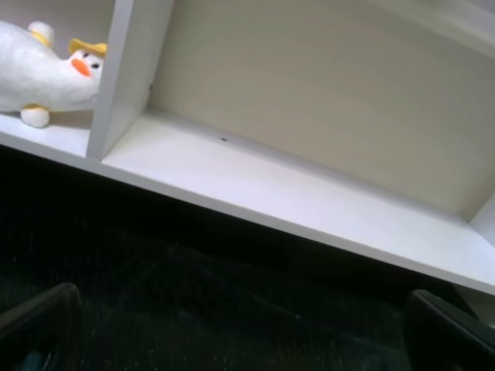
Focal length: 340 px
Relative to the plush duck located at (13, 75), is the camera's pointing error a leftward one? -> No.
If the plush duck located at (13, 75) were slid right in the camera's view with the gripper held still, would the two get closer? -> Yes.
